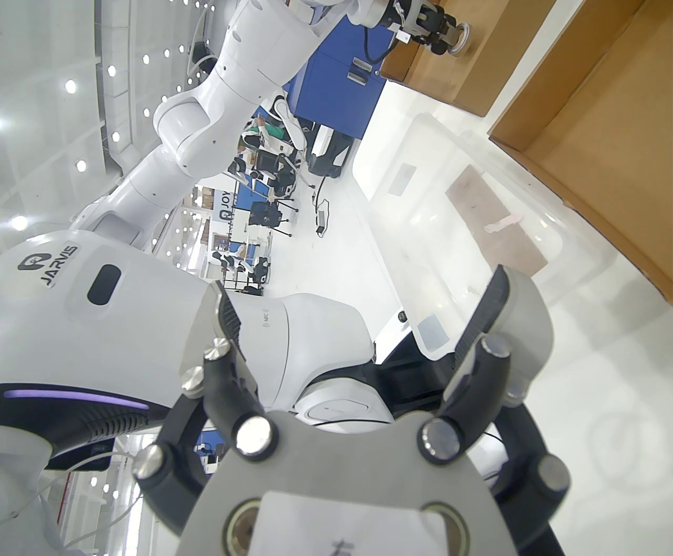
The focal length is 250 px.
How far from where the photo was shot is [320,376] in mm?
490

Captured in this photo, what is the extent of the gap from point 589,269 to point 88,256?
1.912ft

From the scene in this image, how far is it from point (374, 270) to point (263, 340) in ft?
4.57

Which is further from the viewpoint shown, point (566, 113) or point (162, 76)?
point (162, 76)

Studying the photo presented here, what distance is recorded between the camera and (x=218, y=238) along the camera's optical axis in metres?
4.26

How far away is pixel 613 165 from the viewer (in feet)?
0.76

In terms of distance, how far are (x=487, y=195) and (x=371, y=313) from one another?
4.669ft

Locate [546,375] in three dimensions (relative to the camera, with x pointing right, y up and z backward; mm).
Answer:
(216, -117, -266)

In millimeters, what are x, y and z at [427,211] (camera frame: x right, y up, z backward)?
(149, 100, -462)

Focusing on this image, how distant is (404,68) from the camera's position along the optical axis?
571 mm

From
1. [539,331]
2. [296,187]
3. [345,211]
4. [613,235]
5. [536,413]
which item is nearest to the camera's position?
[539,331]

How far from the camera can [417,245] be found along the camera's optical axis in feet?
1.54

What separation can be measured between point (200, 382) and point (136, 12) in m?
6.12

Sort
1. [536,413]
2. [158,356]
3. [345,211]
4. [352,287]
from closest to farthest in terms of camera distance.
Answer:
[536,413] → [158,356] → [352,287] → [345,211]

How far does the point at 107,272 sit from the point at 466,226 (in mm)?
513

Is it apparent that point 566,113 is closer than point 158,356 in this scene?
Yes

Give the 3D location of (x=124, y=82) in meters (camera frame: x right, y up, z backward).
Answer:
(-3.618, 2.985, -3.682)

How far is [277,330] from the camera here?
459 millimetres

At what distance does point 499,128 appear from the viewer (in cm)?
28.5

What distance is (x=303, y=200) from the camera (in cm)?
348.1

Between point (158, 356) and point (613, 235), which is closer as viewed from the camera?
point (613, 235)

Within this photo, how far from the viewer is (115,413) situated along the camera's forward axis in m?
0.28

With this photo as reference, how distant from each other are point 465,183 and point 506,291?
1.206 feet
